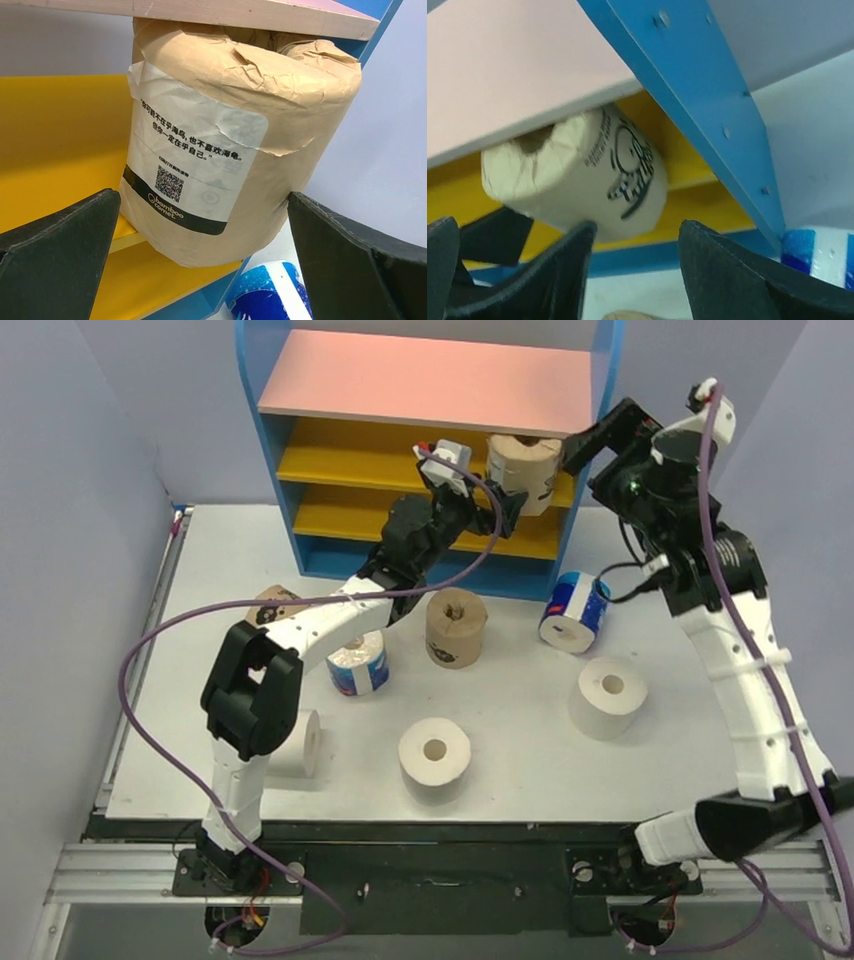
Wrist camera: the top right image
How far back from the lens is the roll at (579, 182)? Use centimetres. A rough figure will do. It's roughly 25 cm from the lens.
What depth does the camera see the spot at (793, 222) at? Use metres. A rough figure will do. 0.55 m, roughly.
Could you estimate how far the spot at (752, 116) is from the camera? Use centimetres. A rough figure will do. Somewhere near 51 cm.
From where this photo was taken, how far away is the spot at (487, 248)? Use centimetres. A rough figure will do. It's roughly 33 cm from the lens.
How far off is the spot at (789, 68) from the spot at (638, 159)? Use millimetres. Best guess: 439 mm.
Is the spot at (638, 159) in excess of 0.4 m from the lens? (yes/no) No.
